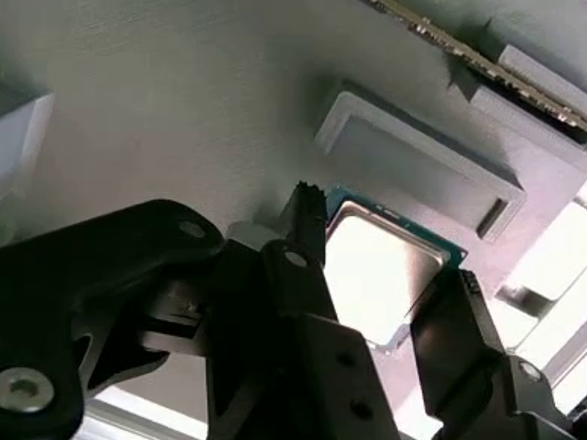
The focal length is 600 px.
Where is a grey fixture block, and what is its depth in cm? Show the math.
Location: (400, 161)
Opposite edges: (324, 121), (509, 221)
Apparent size = √((509 - 324)² + (221 - 121)²) = 210 px
Real size ≈ 5.7 cm
Distance = focal length · real size / apparent size = 600 · 5.7 / 210 = 16.3 cm
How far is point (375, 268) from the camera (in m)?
0.15
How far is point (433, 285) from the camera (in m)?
0.15
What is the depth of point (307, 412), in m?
0.08
